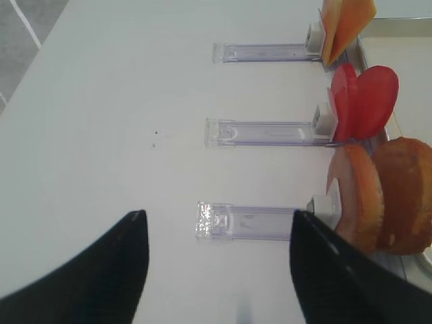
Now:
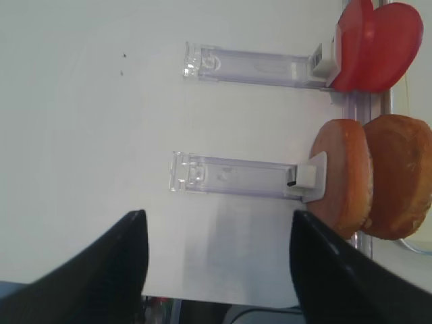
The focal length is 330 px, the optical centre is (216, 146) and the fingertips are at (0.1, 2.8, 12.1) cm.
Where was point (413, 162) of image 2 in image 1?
[414, 166]
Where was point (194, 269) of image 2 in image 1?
[220, 316]
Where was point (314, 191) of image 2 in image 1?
[333, 218]
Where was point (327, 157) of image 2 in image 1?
[338, 182]
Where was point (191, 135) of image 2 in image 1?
[214, 188]
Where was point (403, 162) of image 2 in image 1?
[406, 170]
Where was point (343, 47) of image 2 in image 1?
[336, 105]
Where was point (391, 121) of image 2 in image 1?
[389, 146]
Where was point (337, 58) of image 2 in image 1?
[332, 111]
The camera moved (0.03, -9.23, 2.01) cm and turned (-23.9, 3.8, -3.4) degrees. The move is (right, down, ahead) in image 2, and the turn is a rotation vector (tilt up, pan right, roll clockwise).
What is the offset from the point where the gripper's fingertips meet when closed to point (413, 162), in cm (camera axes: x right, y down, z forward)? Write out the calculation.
In image 1: (414, 166)
Lens distortion: small
Without the rotation = (414, 166) rotated by (23.9, -3.8, 3.4) degrees = (398, 37)
Shift in y = 37 - 162 = -125 px
Pixels from centre = 37 - 146 = -109 px
Depth = (focal length * move down - pixels from centre * move ahead) / shift = (330 * (-9.23) - (-109) * 2.01) / (-125) = (-3045.9 - (-219.09)) / (-125) = -2826.81 / (-125) = 22.6 cm
Right of the camera: about 13.3 cm
Down from the camera: about 1.0 cm
Offset = (right, down, depth) - fingertips = (13.3, 1.0, 22.6) - (0.1, 2.8, 12.1) = (13.2, -1.8, 10.5) cm
Between the fingers? no
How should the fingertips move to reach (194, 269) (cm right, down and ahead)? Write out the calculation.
In image 1: (220, 316)
Lens distortion: small
Without the rotation = (220, 316) rotated by (23.9, -3.8, 3.4) degrees = (193, 165)
Shift in y = 165 - 269 = -104 px
Pixels from centre = 165 - 146 = 19 px
Depth = (focal length * move down - pixels from centre * move ahead) / shift = (330 * (-9.23) - 19 * 2.01) / (-104) = (-3045.9 - 38.19) / (-104) = -3084.09 / (-104) = 29.7 cm
Right of the camera = (x - centre x) * depth / focal length = (194 - 216) * 29.7 / 330 = -2.0 cm
Down from the camera = (y - centre y) * depth / focal length = (269 - 146) * 29.7 / 330 = 11.1 cm
Offset = (right, down, depth) - fingertips = (-2.0, 11.1, 29.7) - (0.1, 2.8, 12.1) = (-2.1, 8.3, 17.6) cm
Between the fingers? no
